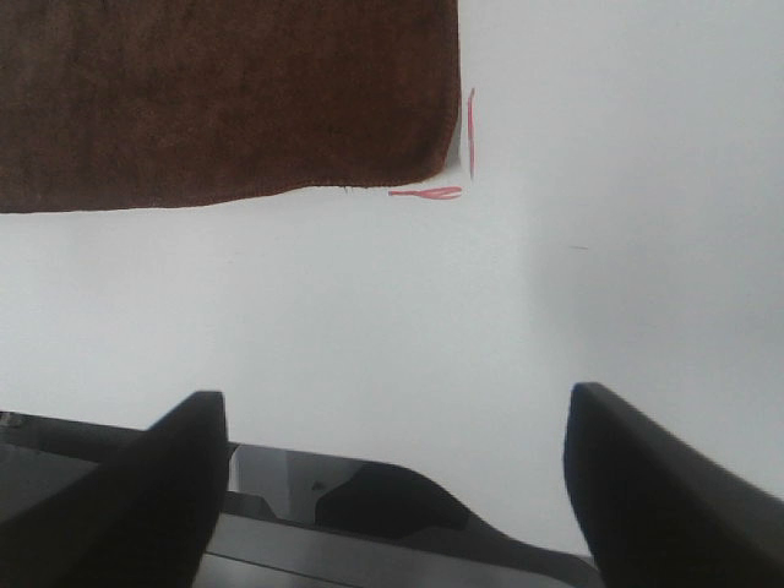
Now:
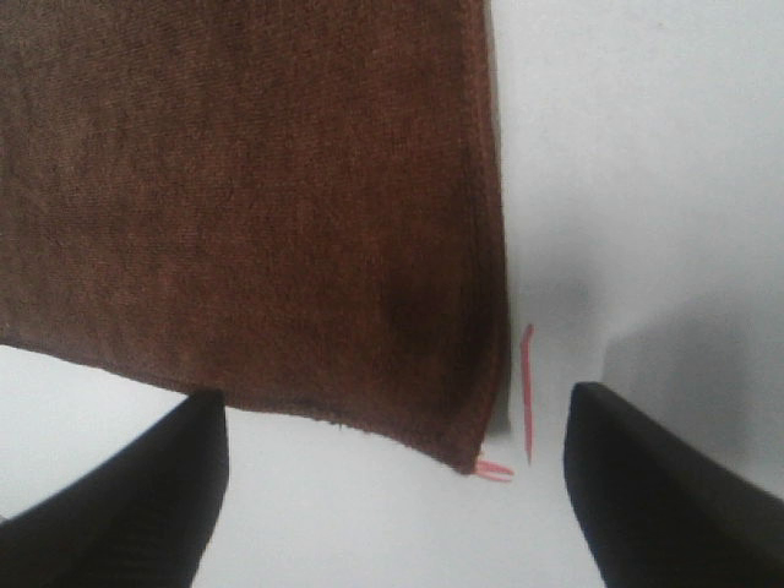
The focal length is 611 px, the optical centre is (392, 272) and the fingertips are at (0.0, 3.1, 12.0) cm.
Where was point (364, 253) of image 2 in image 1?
[369, 63]
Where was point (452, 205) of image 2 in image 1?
[429, 18]
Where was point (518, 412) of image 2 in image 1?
[466, 147]
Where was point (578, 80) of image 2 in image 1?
out of view
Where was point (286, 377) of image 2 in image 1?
[305, 167]
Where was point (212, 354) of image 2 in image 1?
[245, 166]
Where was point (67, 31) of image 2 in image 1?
out of view
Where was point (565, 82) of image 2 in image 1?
out of view
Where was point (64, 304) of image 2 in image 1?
[107, 161]
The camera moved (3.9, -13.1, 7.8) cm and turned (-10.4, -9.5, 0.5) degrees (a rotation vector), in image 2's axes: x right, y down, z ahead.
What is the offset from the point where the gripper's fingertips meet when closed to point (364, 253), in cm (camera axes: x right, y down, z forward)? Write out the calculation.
Match in image 1: (369, 63)
Lens distortion: small
With the camera's turn undone = (369, 63) rotated by (10.4, 9.5, -0.5) degrees = (471, -73)
Disparity in y = -73 - 253 = -326 px
Pixels from centre = -73 - 272 = -345 px
Depth = (focal length · move down - pixels from centre · move ahead) / disparity = (611 · (-13.1) - (-345) · 7.8) / (-326) = (-8004.1 - (-2691)) / (-326) = -5313.1 / (-326) = 16.3 cm
Right of the camera = (x - centre x) · depth / focal length = (364 - 392) · 16.3 / 611 = -0.7 cm
Down from the camera = (y - centre y) · depth / focal length = (253 - 272) · 16.3 / 611 = -0.5 cm
Offset = (right, down, depth) - fingertips = (-0.7, -0.5, 16.3) - (0.0, 3.1, 12.0) = (-0.7, -3.6, 4.3) cm
If I closed now, would that point be between the fingertips? no
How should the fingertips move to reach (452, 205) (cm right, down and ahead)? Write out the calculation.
Match in image 1: (429, 18)
Lens distortion: small
With the camera's turn undone = (429, 18) rotated by (10.4, 9.5, -0.5) degrees = (539, -134)
Disparity in y = -134 - 205 = -339 px
Pixels from centre = -134 - 272 = -406 px
Depth = (focal length · move down - pixels from centre · move ahead) / disparity = (611 · (-13.1) - (-406) · 7.8) / (-339) = (-8004.1 - (-3166.8)) / (-339) = -4837.3 / (-339) = 14.3 cm
Right of the camera = (x - centre x) · depth / focal length = (452 - 392) · 14.3 / 611 = 1.4 cm
Down from the camera = (y - centre y) · depth / focal length = (205 - 272) · 14.3 / 611 = -1.6 cm
Offset = (right, down, depth) - fingertips = (1.4, -1.6, 14.3) - (0.0, 3.1, 12.0) = (1.4, -4.7, 2.3) cm
If I closed now, would that point be between the fingertips? no
